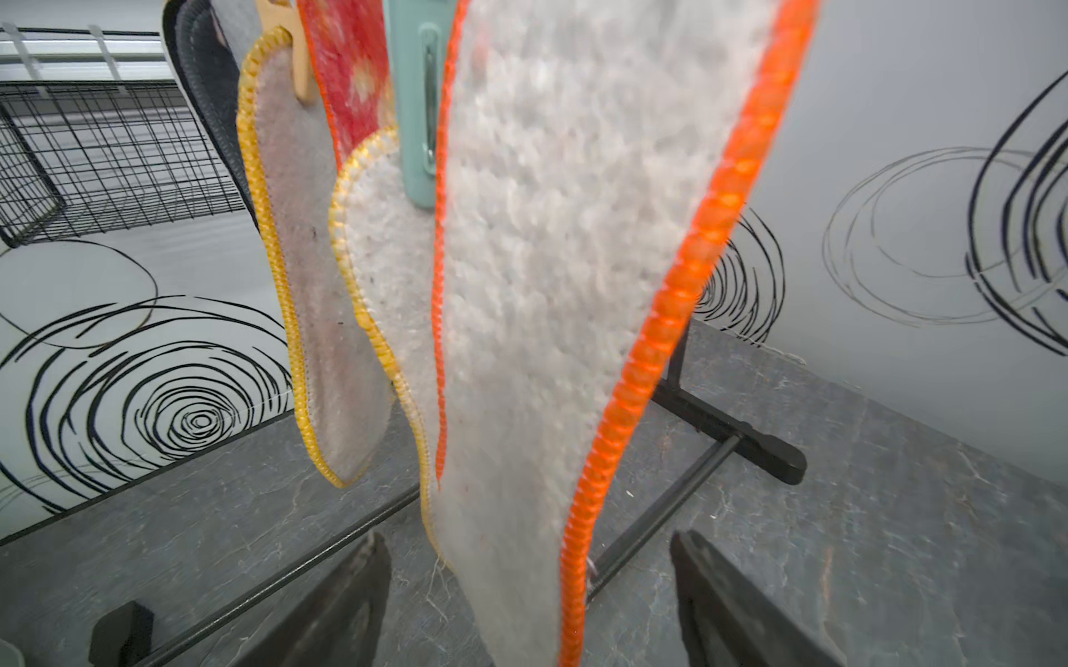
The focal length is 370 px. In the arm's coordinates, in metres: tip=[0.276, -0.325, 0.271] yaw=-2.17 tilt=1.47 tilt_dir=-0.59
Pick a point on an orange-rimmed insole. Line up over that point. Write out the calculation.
Orange-rimmed insole: at (549, 259)
Going straight down, the gripper lands: below the picture
Gap right in the picture ≈ 0.007 m
Gap up in the picture ≈ 0.013 m
Picture right, in the arm's axes = (cos(yaw), sin(yaw)) = (cos(-2.17), sin(-2.17)) = (-0.564, -0.826)
Picture up, in the arm's axes = (-sin(yaw), cos(yaw)) = (0.826, -0.564)
Move = gap right * picture right + gap up * picture up = 0.007 * (-0.564, -0.826) + 0.013 * (0.826, -0.564) = (0.007, -0.013) m
New position = tip + move = (0.276, -0.325) + (0.007, -0.013) = (0.283, -0.338) m
Length of the move = sqrt(0.007^2 + (-0.013)^2) = 0.015 m
Lined up before the move (within 0.02 m)? 0.015 < 0.02, so yes
